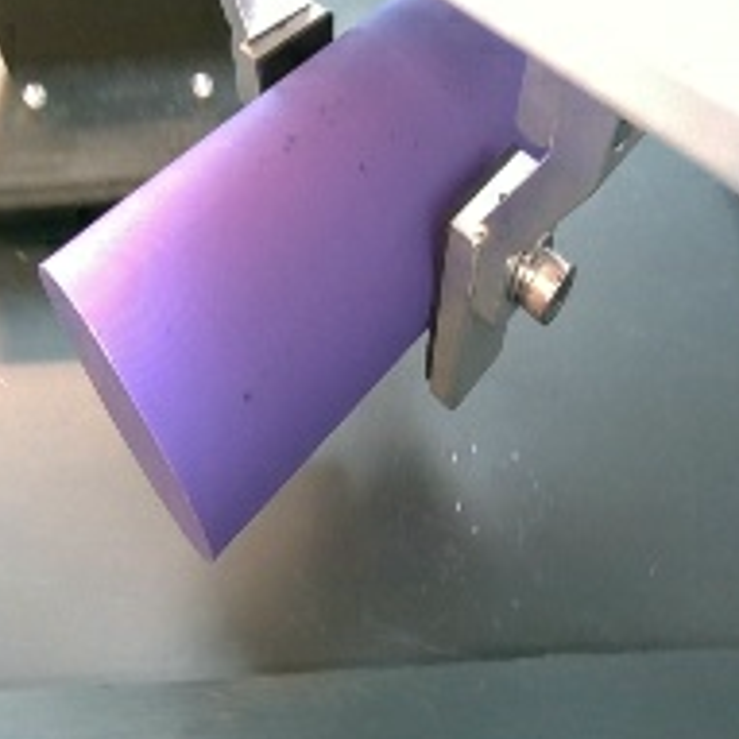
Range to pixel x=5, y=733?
The depth is 14.5 cm.
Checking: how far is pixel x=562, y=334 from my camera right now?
22.5 cm.
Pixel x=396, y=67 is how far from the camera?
The depth is 12.3 cm.
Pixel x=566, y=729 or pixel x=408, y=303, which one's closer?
Looks like pixel x=408, y=303.
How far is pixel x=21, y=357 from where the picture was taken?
Its depth is about 21.8 cm.
